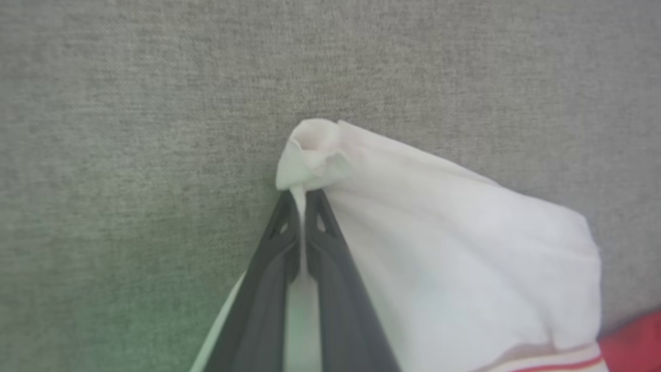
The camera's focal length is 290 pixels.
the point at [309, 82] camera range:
8.4 cm
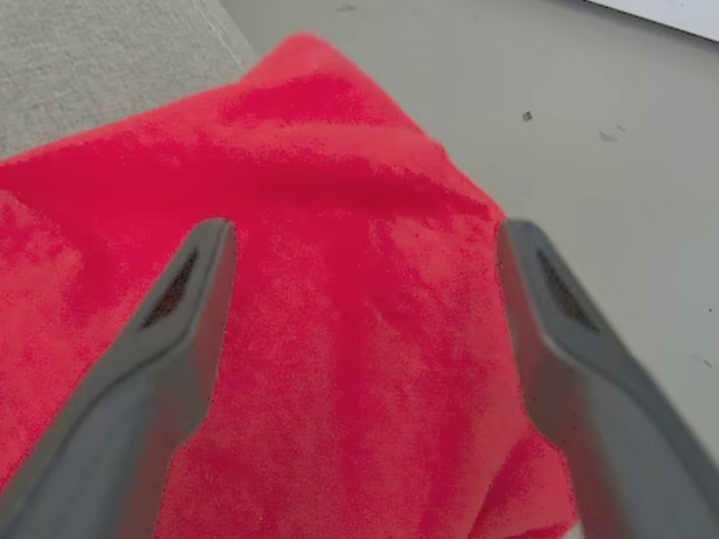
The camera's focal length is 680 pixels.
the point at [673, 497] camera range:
6.6 cm
